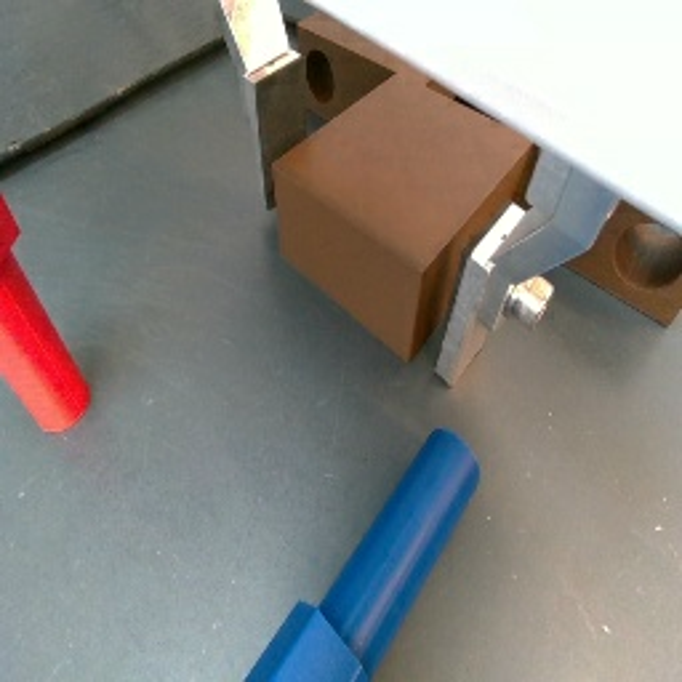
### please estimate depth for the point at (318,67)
Approximately 20.8 cm.

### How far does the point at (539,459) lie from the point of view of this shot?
Its depth is about 11.8 cm.

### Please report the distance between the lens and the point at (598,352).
It's 13.7 cm away.

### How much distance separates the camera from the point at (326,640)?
It's roughly 7.7 cm from the lens.

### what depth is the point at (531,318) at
Close to 11.6 cm.

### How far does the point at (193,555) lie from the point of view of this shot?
About 10.5 cm.

